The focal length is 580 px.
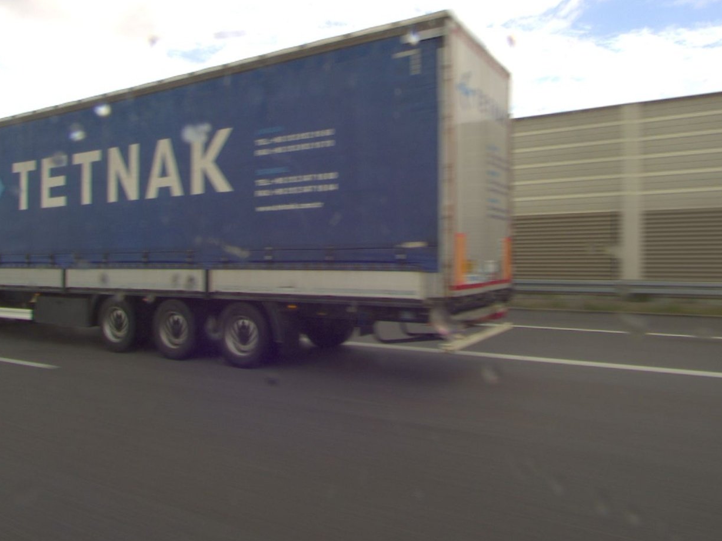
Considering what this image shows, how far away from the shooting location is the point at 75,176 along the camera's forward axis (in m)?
9.41

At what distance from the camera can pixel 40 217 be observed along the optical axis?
32.5 feet

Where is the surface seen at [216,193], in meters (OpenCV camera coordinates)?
(-2.01, -1.03, 7.89)

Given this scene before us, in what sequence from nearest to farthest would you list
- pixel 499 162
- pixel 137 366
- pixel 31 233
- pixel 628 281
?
pixel 499 162 → pixel 137 366 → pixel 31 233 → pixel 628 281

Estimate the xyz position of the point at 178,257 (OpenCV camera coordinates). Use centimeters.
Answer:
(-266, -18, 827)

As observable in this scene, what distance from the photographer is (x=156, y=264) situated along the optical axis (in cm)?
850

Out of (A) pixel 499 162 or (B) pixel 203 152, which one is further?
(B) pixel 203 152

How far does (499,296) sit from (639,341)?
5.42m

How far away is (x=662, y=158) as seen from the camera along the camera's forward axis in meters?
16.7

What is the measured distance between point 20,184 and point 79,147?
1.83 meters

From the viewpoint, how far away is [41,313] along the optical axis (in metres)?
10.0

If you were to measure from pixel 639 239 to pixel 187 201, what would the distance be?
13675 millimetres

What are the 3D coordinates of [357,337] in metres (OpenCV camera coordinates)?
(-0.07, 1.02, 9.23)

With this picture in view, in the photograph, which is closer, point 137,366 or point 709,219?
point 137,366

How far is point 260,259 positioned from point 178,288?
1.56m

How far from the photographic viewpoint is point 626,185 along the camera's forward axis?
1716cm

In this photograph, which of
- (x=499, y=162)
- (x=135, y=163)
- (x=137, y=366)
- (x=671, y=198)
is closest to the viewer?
(x=499, y=162)

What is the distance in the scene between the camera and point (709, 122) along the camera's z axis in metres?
16.1

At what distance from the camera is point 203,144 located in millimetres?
8007

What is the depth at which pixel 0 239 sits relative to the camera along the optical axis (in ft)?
34.6

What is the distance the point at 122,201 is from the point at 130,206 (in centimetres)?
20

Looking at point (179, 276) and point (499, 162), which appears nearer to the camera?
point (499, 162)

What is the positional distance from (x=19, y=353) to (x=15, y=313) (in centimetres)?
184
